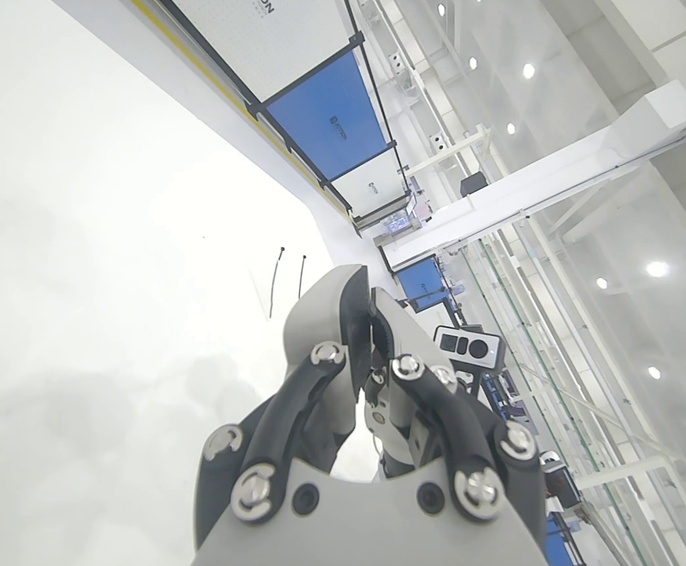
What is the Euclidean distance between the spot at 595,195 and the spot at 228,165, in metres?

4.68 metres

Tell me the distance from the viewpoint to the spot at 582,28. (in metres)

2.84 metres

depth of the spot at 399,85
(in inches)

204 inches

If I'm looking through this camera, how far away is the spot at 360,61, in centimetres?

203 centimetres

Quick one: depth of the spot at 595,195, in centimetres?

354 centimetres

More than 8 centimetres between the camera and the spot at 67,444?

yes

